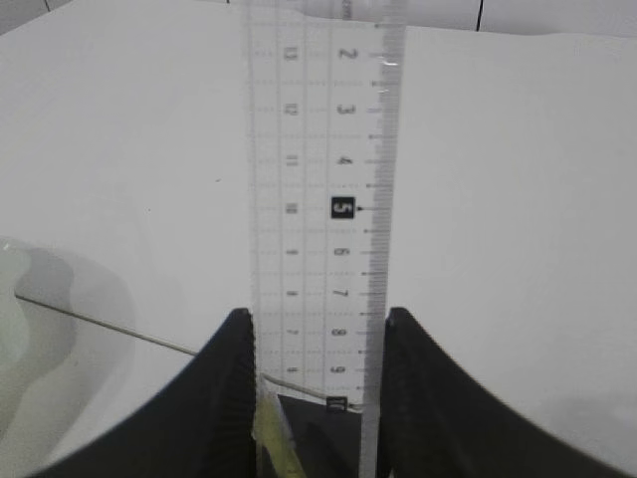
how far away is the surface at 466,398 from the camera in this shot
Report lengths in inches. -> 3.1 in.
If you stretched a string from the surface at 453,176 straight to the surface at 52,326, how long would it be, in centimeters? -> 34.2 cm.
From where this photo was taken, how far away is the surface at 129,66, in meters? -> 0.666 m.
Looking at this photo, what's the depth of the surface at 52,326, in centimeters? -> 34.4 cm.
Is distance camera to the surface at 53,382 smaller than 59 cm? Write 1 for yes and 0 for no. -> 1
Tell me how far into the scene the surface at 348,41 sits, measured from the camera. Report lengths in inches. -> 3.9 in.
